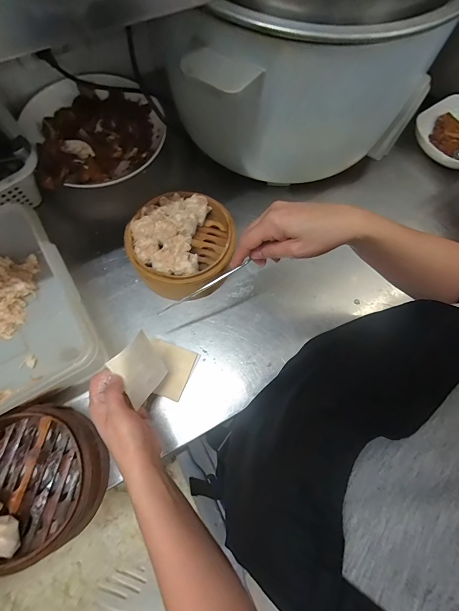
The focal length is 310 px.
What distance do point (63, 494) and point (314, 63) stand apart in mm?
592

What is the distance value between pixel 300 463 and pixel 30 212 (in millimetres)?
460

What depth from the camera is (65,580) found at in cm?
53.0

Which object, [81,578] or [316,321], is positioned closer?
[316,321]

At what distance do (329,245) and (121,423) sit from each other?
282mm

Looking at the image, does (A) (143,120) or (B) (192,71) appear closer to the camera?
(B) (192,71)

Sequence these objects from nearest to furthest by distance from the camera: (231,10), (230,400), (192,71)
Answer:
(231,10)
(192,71)
(230,400)

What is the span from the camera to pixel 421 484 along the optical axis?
0.526 ft

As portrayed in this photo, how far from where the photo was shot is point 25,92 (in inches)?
22.94

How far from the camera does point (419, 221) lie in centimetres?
57.9

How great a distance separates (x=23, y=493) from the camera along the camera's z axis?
0.36 metres

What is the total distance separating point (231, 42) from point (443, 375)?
0.40 m

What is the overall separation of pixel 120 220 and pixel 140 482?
1.654 ft

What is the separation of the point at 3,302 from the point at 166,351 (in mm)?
249

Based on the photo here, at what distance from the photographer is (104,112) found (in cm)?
60.0

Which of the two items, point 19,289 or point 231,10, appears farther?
point 19,289

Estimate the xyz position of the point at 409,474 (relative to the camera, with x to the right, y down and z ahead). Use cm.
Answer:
(9.8, 9.2, 16.8)

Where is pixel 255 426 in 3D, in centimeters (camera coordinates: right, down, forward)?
(2.3, 10.7, 27.2)

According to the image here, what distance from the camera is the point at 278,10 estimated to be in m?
0.33

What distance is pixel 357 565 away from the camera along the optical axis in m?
0.15

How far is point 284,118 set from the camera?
0.42 m

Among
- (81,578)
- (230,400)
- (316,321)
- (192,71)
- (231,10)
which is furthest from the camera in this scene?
(81,578)

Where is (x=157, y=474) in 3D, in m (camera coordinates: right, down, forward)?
(-0.075, 0.175, 0.319)
